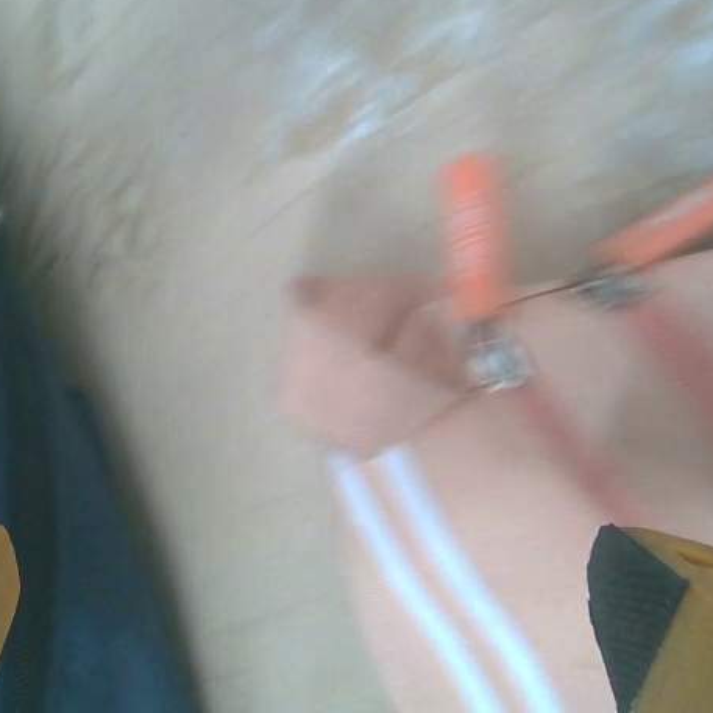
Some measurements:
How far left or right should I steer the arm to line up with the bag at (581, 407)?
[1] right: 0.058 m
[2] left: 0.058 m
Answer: 1
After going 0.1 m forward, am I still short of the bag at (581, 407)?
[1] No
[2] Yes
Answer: 1
